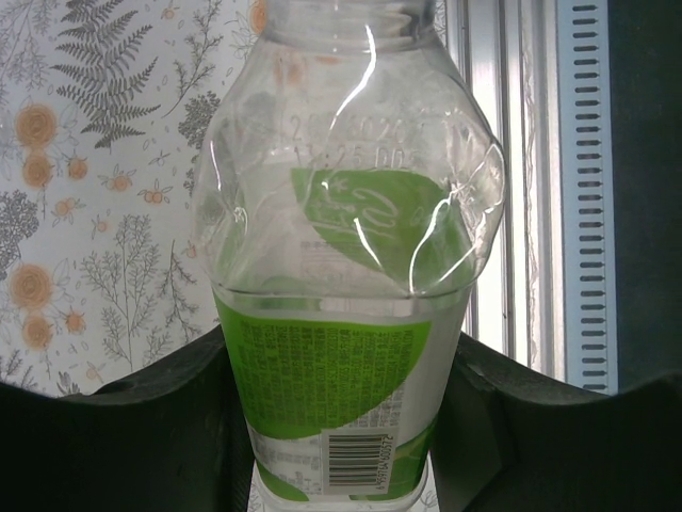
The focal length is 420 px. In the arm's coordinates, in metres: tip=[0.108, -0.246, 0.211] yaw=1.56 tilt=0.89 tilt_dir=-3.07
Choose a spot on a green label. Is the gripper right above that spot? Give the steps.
Green label: at (309, 378)
Where the gripper would land: (340, 309)
Offset right in the picture ≈ 0.001 m
Offset up in the picture ≈ -0.006 m
Picture right, in the arm's axes = (cos(yaw), sin(yaw)) = (cos(1.56), sin(1.56)) = (0.011, 1.000)
Picture up, in the arm's axes = (-sin(yaw), cos(yaw)) = (-1.000, 0.011)
Move = offset right · picture right + offset up · picture up = 0.001 · (0.011, 1.000) + (-0.006) · (-1.000, 0.011) = (0.006, 0.001) m
Goal = tip + move = (0.108, -0.246) + (0.006, 0.001) = (0.114, -0.245) m
Distance to move = √(0.006² + 0.001²) = 0.006 m
Lined up (within 0.02 m)? 0.006 < 0.02, so yes
